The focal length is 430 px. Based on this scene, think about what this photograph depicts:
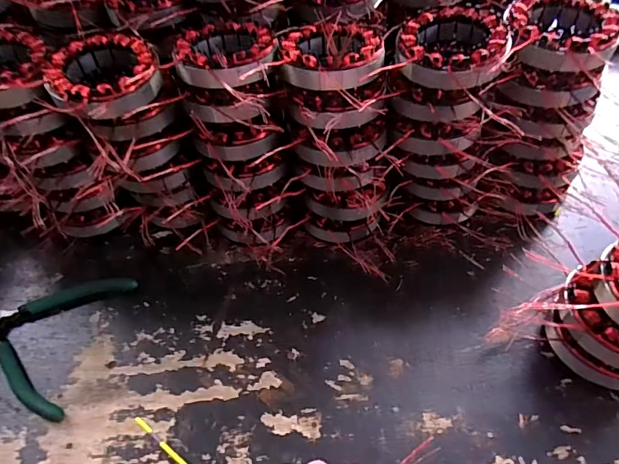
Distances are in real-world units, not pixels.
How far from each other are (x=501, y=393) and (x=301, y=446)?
164 millimetres

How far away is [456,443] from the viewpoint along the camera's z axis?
320 mm

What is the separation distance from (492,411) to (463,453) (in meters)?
0.042

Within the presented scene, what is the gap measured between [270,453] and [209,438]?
0.048 m

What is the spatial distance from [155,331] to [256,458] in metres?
0.148

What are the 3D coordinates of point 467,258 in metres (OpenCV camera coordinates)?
(0.159, 0.027, 0.435)

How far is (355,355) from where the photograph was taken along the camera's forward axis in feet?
1.219

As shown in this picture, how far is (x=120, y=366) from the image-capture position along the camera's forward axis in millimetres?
371

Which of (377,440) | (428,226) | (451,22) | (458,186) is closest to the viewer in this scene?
(377,440)

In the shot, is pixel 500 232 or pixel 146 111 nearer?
pixel 146 111

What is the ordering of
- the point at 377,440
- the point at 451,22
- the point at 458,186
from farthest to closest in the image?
the point at 458,186 > the point at 451,22 > the point at 377,440

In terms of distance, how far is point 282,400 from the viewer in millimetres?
346

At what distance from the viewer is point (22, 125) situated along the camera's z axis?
1.167 ft

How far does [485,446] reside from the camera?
31.9 cm

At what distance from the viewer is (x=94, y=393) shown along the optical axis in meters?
0.356

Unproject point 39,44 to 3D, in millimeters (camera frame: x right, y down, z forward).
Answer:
(-229, -159, 366)

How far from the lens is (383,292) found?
412 mm

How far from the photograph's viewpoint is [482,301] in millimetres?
400

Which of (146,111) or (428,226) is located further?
(428,226)

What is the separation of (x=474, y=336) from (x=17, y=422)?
0.382 meters

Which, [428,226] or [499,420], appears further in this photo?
[428,226]

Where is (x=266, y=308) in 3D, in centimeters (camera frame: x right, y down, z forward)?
(-4.0, 7.2, 40.6)

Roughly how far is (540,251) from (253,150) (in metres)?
0.302
